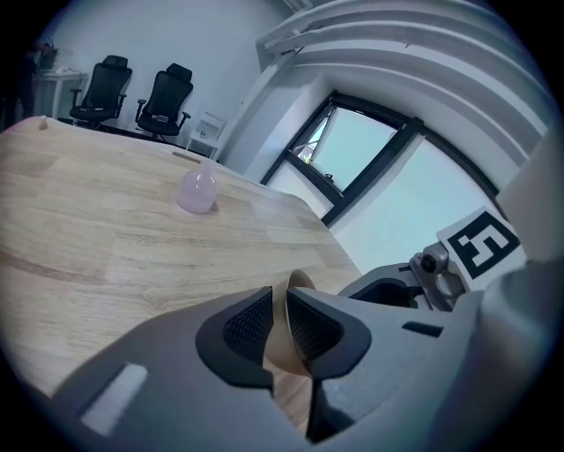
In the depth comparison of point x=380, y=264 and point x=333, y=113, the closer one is point x=380, y=264.
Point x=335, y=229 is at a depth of 41.4in.
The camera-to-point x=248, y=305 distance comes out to 3.0in.
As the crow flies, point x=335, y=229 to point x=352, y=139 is 35.3in.
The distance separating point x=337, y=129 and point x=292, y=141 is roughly 20.3in.
